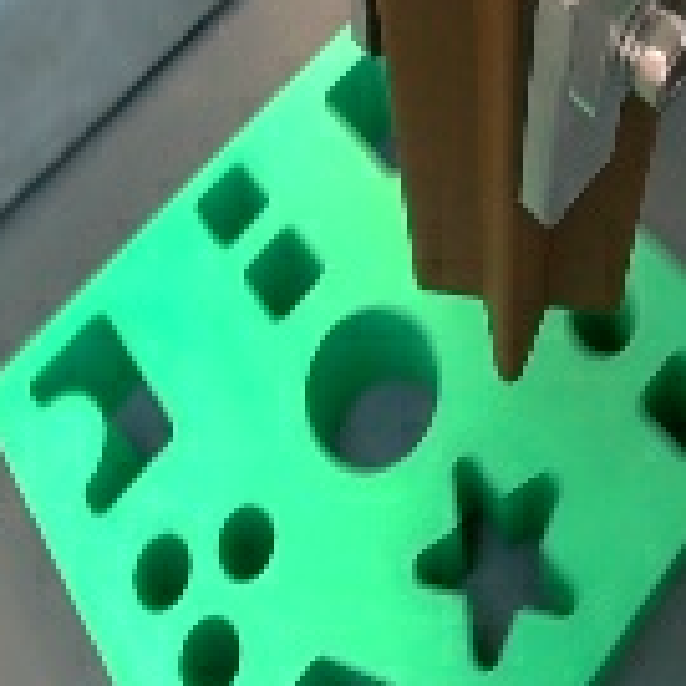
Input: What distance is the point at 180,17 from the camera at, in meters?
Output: Approximately 0.46 meters
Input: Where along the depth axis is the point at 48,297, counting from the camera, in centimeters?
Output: Approximately 42 centimeters
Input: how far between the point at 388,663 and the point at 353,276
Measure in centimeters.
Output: Approximately 12 centimeters
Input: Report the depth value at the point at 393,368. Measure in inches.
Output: Approximately 14 inches
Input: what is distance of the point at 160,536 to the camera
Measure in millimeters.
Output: Approximately 307 millimeters
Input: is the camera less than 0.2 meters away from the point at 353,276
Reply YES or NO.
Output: NO
